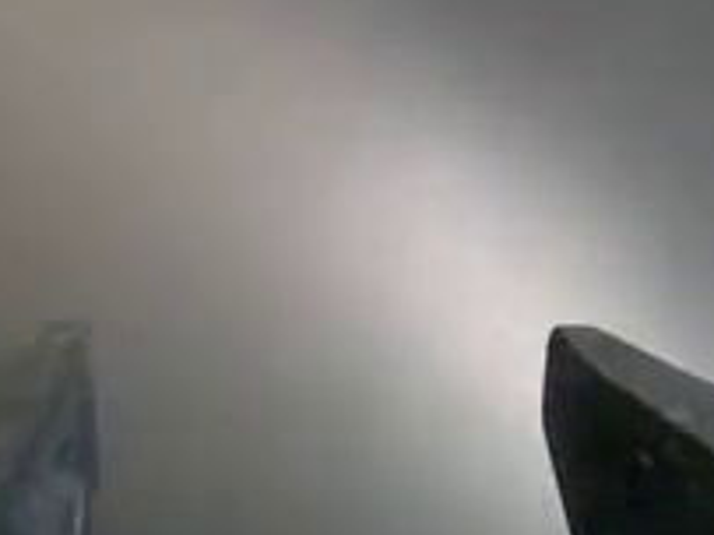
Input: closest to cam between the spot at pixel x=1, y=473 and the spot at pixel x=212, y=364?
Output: The nearer one is the spot at pixel x=1, y=473.
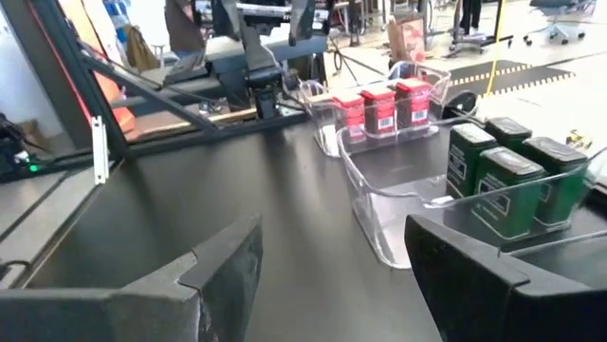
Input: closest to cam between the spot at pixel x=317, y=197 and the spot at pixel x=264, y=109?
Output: The nearer one is the spot at pixel x=317, y=197.
